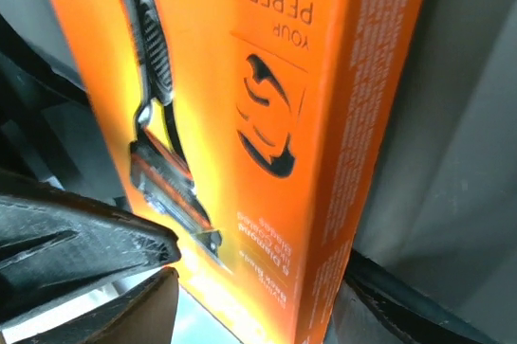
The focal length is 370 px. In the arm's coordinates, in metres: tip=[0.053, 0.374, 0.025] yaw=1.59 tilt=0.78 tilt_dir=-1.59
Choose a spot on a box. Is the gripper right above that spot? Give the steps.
Box: pixel (242, 103)
Spot straight below the gripper: (253, 273)
Gap right in the picture ≈ 0.012 m (as if seen from straight overhead; perspective puts the point's pixel left of the landing spot)
Gap up in the picture ≈ 0.086 m
Picture right, in the arm's axes = (cos(yaw), sin(yaw)) = (cos(1.59), sin(1.59)) = (-0.019, 1.000)
Picture up, in the arm's axes = (-sin(yaw), cos(yaw)) = (-1.000, -0.019)
Move = gap right × picture right + gap up × picture up = 0.012 × (-0.019, 1.000) + 0.086 × (-1.000, -0.019) = (-0.086, 0.010) m
Goal = tip + move = (0.053, 0.374) + (-0.086, 0.010) = (-0.033, 0.384) m
Distance to move = √((-0.086)² + 0.010²) = 0.087 m
Lined up (within 0.02 m)? 0.087 ≥ 0.02, so no
